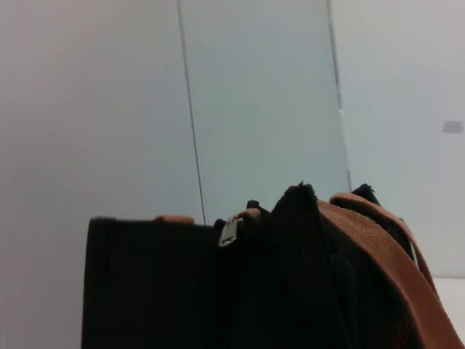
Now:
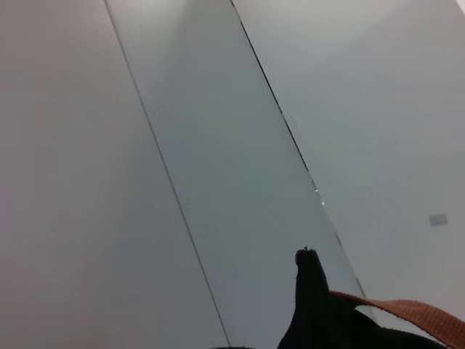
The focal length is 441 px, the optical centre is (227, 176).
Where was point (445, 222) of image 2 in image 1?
[459, 131]
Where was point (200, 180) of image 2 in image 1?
[212, 21]
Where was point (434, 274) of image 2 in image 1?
[426, 181]
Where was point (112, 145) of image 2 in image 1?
out of view
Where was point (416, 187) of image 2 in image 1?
[440, 88]
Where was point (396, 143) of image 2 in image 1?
[435, 36]
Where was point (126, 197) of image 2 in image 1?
[124, 10]
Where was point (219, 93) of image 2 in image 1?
out of view
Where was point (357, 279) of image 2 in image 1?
[347, 171]
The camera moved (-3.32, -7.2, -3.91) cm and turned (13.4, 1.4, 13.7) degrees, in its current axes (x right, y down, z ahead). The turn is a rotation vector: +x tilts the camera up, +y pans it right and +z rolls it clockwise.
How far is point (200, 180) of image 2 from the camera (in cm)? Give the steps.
Match in image 1: (212, 21)
Lens distortion: small
With the camera's turn undone = (212, 21) rotated by (-13.4, -1.4, -13.7) degrees = (180, 138)
Disparity in y = 138 - 180 = -42 px
Pixels from centre = 138 - 176 = -38 px
Depth = (focal length * move down - pixels from centre * move ahead) / disparity = (441 * (-7.2) - (-38) * (-3.91)) / (-42) = (-3175.2 - 148.58) / (-42) = -3323.78 / (-42) = 79.1 cm
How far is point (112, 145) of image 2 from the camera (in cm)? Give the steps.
Match in image 1: out of view, so can't triangulate
Estimated depth: about 69.9 cm
